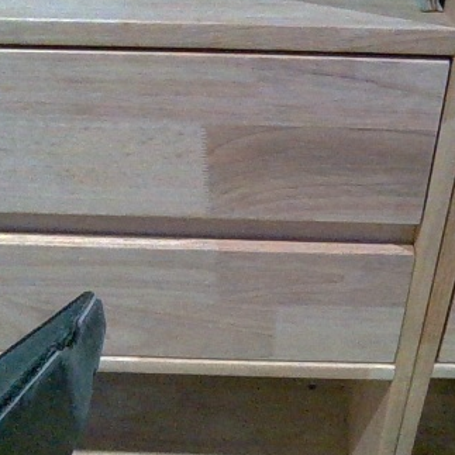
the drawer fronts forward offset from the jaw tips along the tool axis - 29.3 cm
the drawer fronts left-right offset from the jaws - left: 10.7 cm
